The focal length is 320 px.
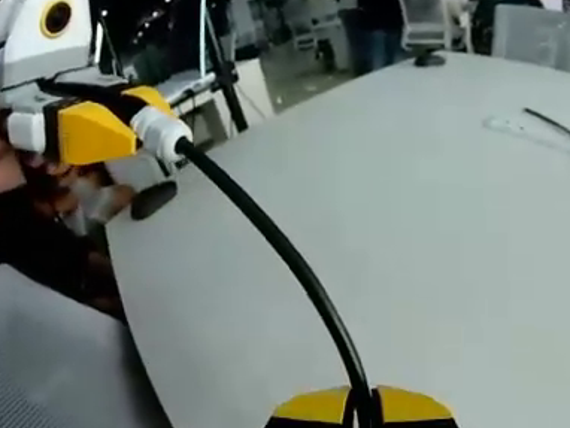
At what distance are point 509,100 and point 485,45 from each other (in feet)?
6.859

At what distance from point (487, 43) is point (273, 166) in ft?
8.002

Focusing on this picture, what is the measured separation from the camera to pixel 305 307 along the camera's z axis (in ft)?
0.882

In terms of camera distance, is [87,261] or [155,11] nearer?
[87,261]

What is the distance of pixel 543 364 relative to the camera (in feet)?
0.482

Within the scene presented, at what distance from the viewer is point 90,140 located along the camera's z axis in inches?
4.92

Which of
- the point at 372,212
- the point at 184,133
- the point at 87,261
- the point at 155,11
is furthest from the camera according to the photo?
the point at 155,11

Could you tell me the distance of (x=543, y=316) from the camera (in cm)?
17.4

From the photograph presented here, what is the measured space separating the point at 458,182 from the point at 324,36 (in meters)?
4.393

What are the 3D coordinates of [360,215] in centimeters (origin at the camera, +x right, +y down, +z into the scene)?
(8.4, 0.1, 34.7)

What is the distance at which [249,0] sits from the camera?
13.592 feet

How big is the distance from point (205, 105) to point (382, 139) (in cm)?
184.6

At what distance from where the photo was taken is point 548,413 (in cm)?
11.9

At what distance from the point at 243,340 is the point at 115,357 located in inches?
6.76

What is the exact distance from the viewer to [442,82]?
65.7 cm

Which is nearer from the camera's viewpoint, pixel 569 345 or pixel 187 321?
pixel 569 345

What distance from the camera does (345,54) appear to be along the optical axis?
12.541 feet

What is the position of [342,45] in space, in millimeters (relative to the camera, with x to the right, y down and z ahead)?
(668, -2290, 3789)

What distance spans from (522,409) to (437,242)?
0.178 meters

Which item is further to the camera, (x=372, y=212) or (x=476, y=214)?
(x=372, y=212)

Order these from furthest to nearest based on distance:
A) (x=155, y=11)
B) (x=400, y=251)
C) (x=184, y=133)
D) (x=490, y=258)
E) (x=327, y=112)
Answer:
(x=155, y=11), (x=327, y=112), (x=400, y=251), (x=490, y=258), (x=184, y=133)

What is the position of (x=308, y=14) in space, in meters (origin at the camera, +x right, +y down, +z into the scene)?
(0.188, -2.980, 4.033)

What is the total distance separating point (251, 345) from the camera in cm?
25.5
